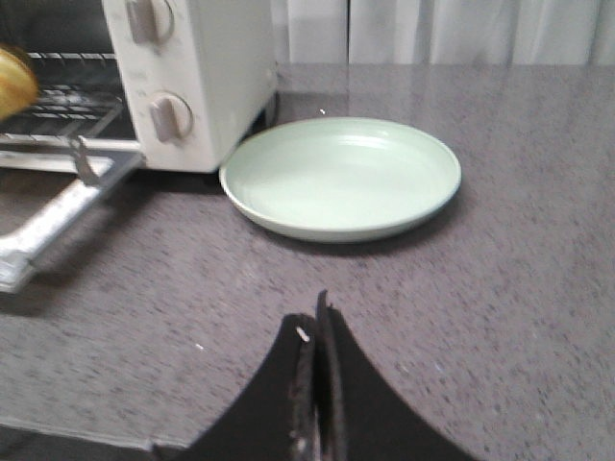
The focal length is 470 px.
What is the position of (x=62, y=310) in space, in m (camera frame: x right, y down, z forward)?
(-0.154, 0.058, 0.303)

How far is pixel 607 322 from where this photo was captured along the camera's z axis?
277 mm

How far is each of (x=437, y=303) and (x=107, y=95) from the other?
0.443 m

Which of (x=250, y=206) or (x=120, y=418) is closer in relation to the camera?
(x=120, y=418)

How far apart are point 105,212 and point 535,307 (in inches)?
13.08

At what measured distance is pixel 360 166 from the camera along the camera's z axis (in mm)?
440

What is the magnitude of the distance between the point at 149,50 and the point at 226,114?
7.9 centimetres

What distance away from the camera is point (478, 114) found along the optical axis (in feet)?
1.777

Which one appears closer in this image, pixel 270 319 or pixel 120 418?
pixel 120 418

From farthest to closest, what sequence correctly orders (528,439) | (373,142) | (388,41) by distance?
(388,41)
(373,142)
(528,439)

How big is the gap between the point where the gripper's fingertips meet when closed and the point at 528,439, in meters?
0.160

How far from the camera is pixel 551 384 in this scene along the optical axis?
243 mm

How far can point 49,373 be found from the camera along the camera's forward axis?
263mm

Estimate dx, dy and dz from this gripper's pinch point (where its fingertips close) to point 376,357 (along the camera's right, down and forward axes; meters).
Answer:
(0.037, 0.045, 0.146)

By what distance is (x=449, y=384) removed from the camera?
0.807ft

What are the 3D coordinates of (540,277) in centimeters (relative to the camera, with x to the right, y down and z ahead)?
(15.4, 3.8, 31.0)

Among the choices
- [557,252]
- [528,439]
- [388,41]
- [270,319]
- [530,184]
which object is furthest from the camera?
[388,41]

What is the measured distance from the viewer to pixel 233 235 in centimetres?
36.5

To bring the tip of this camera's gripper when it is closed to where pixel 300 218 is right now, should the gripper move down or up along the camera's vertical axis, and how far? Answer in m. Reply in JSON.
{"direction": "up", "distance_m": 0.033}

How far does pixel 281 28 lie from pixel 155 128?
43.1 cm

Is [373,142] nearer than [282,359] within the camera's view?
No

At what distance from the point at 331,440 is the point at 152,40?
12.75 inches

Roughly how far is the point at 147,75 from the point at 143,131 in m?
0.047

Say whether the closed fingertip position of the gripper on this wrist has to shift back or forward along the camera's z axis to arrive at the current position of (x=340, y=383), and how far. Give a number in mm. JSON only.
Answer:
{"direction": "back", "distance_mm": 36}

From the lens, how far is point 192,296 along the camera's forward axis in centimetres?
31.0

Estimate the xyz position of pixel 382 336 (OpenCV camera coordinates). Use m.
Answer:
(0.045, 0.068, 0.274)

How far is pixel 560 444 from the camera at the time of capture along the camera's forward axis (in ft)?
0.712
